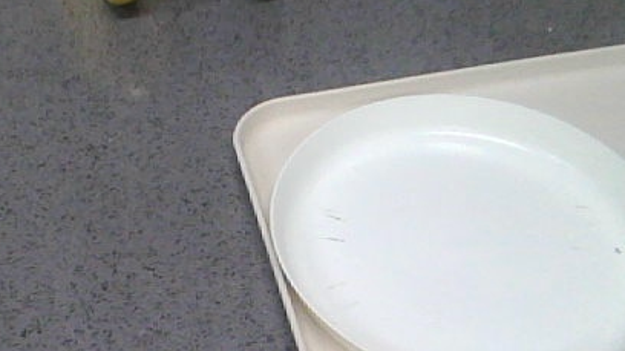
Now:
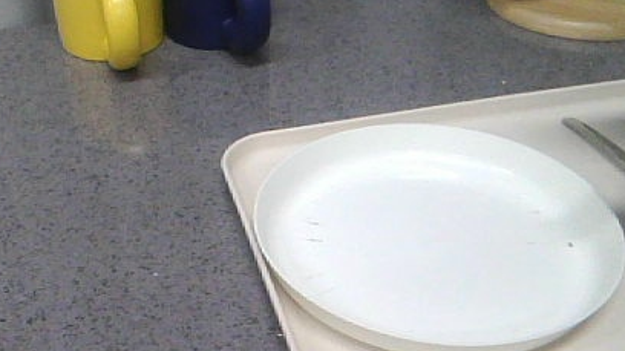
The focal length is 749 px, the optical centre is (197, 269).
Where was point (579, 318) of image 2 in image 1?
out of view
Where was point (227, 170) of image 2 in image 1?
[239, 145]
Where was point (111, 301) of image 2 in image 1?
[112, 310]
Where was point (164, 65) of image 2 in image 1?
out of view
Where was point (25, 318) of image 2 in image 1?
[19, 329]
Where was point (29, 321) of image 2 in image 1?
[24, 333]
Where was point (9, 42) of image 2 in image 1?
out of view
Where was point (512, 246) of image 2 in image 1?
[553, 249]
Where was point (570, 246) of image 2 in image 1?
[617, 251]
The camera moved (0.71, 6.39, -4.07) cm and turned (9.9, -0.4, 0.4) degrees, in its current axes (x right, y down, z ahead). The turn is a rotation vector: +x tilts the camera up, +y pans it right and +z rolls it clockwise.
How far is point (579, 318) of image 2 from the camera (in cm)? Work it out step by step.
Match in image 1: out of view, so can't triangulate
Depth: about 34.4 cm
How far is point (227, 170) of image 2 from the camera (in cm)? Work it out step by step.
Match in image 1: (239, 145)
Lens distortion: small
With the camera's turn undone = (239, 145) rotated by (-9.9, 0.4, -0.4) degrees = (243, 275)
Shift in y = 275 - 170 = 105 px
Pixels from centre = 275 - 269 = 6 px
Depth = (focal length * move down - pixels from centre * move ahead) / shift = (749 * 6.39 - 6 * (-4.07)) / 105 = (4786.11 - (-24.42)) / 105 = 4810.53 / 105 = 45.8 cm
